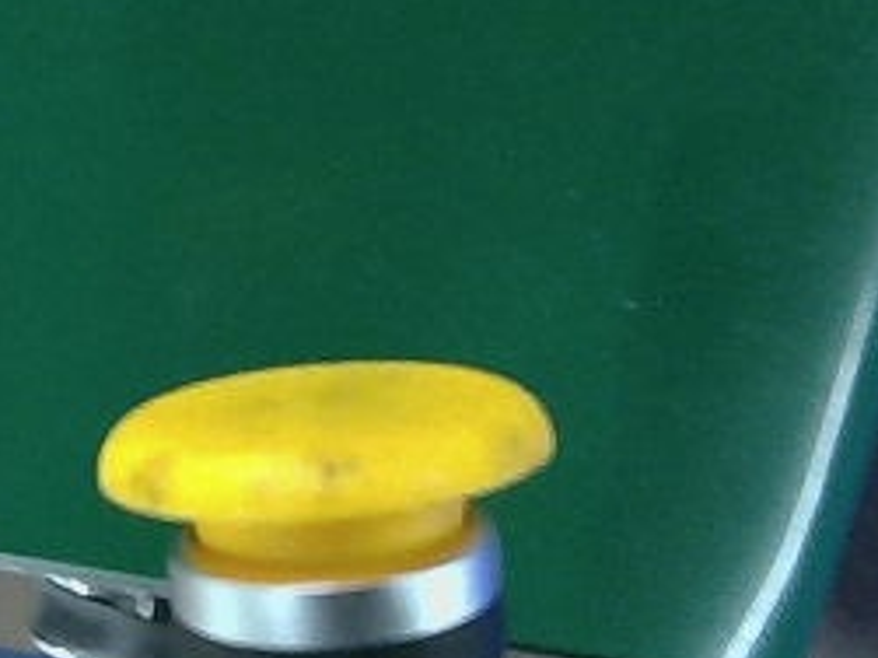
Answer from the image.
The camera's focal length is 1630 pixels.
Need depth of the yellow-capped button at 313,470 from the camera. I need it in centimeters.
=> approximately 14.4 centimetres
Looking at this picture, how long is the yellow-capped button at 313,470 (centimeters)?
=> approximately 4.3 centimetres
